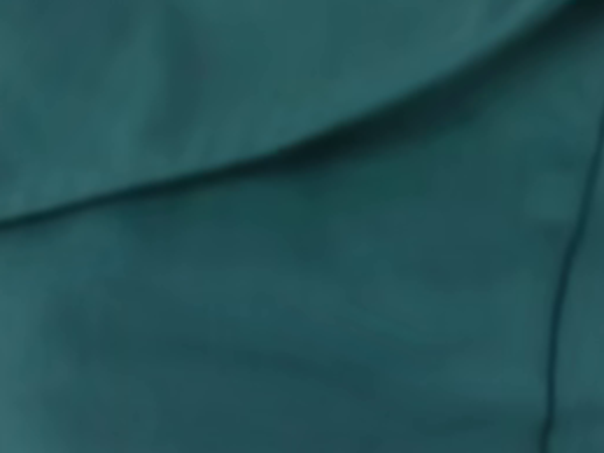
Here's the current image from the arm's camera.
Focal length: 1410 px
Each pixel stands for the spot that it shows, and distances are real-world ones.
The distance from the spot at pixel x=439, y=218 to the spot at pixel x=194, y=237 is 47 millimetres.
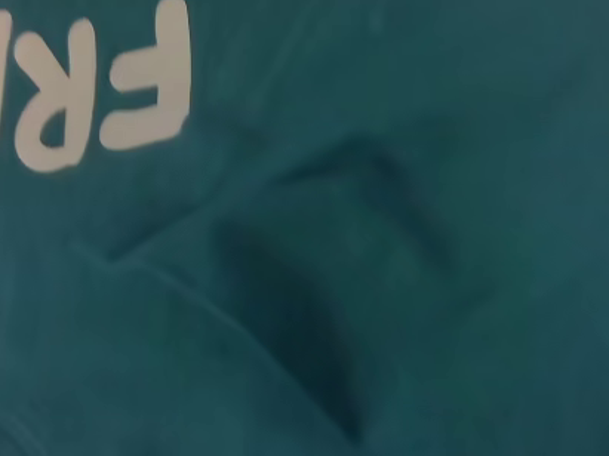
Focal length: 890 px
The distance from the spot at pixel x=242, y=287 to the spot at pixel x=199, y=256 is 18 millimetres.
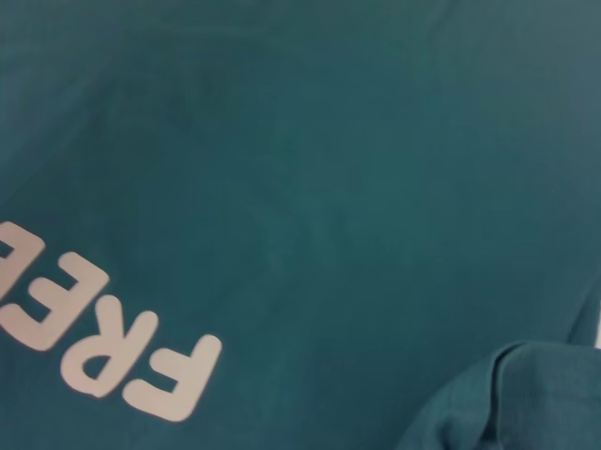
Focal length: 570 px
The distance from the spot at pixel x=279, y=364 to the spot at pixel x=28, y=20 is 326 millimetres.
